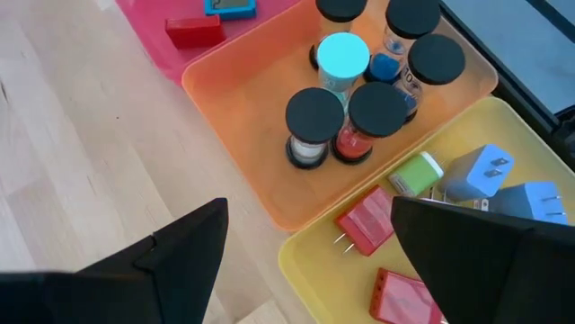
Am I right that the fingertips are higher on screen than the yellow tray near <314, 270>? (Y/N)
Y.
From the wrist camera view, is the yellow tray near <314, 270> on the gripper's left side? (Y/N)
N.
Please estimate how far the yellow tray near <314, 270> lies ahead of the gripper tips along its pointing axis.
142 millimeters.
